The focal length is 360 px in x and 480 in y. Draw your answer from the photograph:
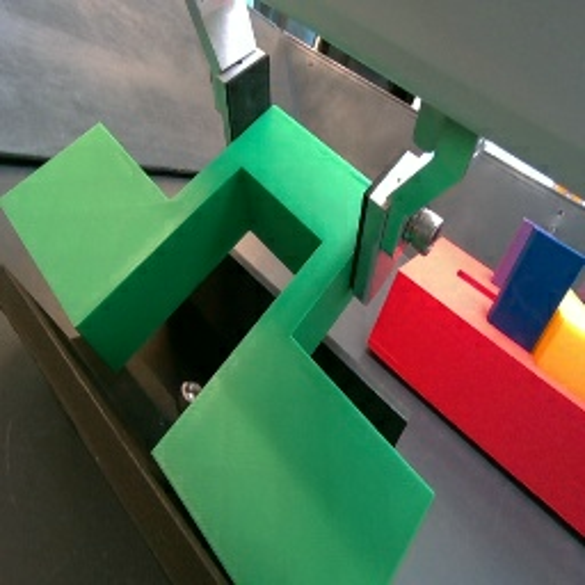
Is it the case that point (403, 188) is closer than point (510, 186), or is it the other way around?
point (403, 188)

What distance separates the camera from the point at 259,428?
0.100 meters

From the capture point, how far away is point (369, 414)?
0.136 m

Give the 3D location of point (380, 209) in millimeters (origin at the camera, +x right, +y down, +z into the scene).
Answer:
(28, -18, 105)

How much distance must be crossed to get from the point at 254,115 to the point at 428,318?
157 millimetres

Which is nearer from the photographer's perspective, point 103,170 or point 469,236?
point 103,170

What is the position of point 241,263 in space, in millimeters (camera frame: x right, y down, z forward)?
(-20, -9, 159)

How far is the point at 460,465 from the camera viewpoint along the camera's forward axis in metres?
0.218

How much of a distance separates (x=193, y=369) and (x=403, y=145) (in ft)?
1.538

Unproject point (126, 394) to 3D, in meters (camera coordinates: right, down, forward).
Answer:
(-0.063, 0.030, 0.141)

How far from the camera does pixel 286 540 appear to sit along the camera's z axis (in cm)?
9.0

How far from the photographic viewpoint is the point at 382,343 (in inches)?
10.22

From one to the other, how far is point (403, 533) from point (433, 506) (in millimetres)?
111

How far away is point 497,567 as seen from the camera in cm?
17.1

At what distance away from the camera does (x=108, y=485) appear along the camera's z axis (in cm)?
12.0

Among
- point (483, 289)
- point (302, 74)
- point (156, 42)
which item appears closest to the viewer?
point (483, 289)

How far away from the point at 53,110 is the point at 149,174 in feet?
0.283

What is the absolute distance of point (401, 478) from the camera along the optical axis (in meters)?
0.094

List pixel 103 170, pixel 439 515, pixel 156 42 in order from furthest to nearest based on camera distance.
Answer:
pixel 156 42
pixel 439 515
pixel 103 170

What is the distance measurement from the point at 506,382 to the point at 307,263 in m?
0.172

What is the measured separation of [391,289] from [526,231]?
0.190m

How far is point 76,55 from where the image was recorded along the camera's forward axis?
28.3 centimetres

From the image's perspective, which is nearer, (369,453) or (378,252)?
(369,453)
